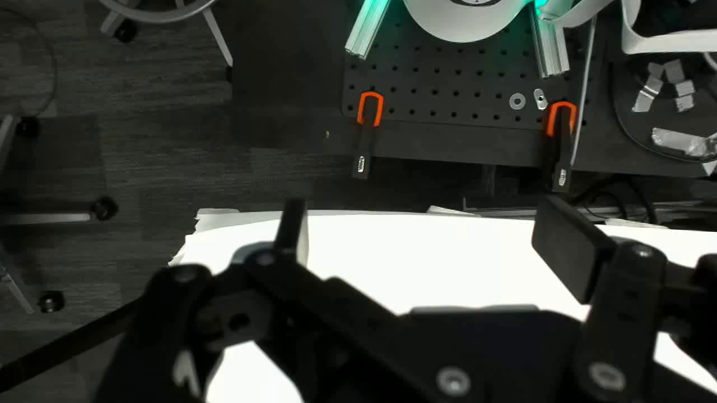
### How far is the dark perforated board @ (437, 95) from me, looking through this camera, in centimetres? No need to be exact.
Approximately 53 centimetres

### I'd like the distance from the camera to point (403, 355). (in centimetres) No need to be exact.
Approximately 7 centimetres

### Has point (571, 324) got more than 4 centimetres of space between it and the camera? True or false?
True

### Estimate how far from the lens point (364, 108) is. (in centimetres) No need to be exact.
Approximately 53 centimetres

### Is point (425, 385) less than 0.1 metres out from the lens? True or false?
True

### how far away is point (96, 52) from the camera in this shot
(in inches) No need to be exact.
Approximately 56 inches

